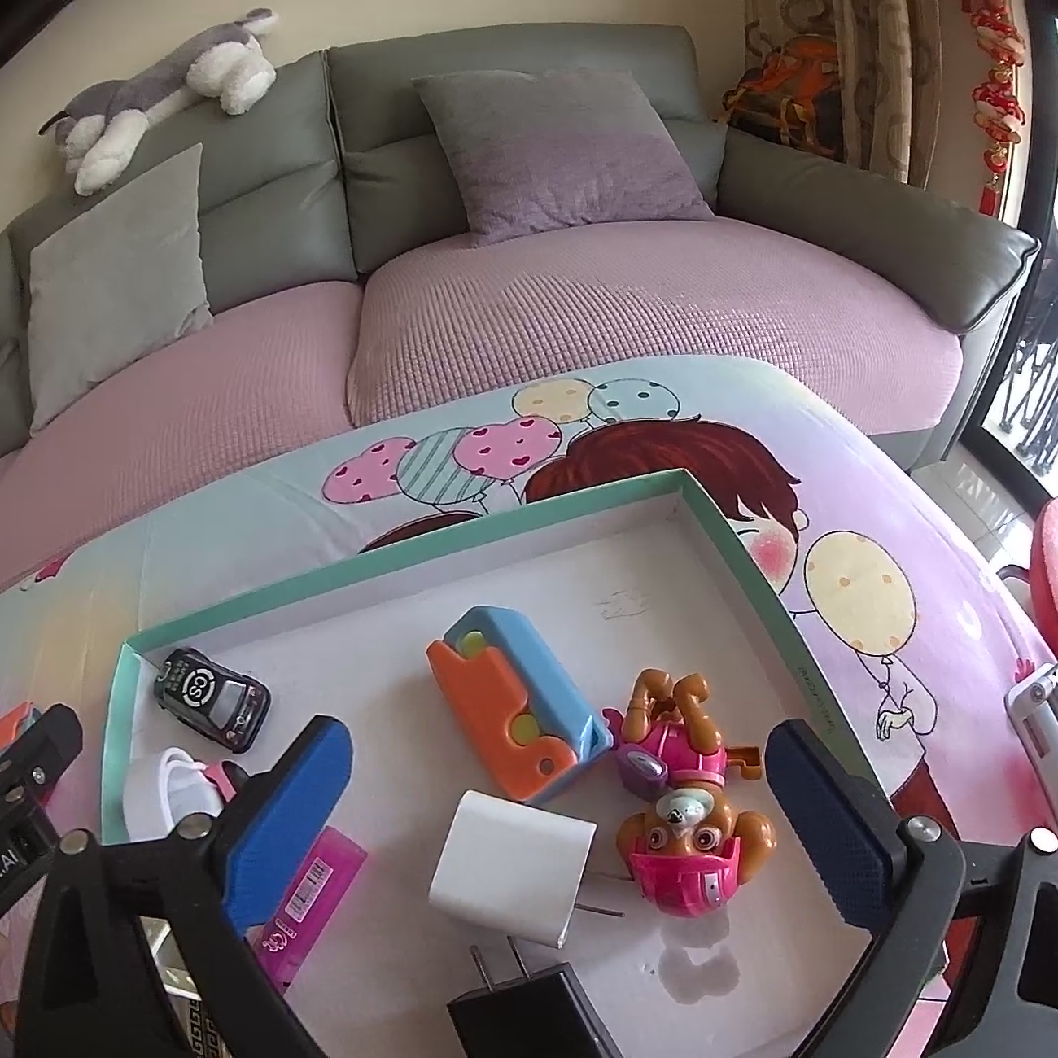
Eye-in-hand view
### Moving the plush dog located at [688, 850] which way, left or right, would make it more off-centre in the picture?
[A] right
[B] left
A

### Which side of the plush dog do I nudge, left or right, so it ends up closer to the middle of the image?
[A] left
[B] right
B

